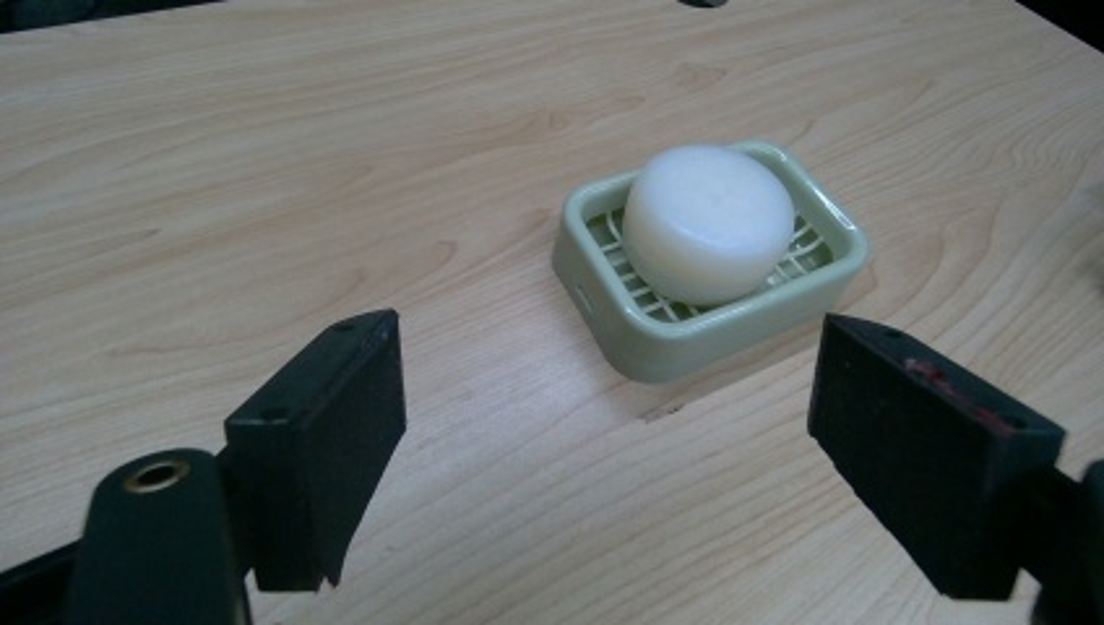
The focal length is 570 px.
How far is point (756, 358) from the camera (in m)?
0.243
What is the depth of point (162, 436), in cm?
20.1
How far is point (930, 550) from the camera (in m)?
0.072
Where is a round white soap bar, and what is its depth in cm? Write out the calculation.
Pixel: (706, 222)
Edge pixels: (629, 199), (787, 252)
Size in pixels = sqrt((787 - 629)^2 + (252 - 199)^2) = 167 px
True size: about 6.4 cm
Distance from the camera = focal length * true size / size in pixels = 570 * 6.4 / 167 = 21.8 cm
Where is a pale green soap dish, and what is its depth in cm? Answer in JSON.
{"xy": [709, 324], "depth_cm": 21.2}
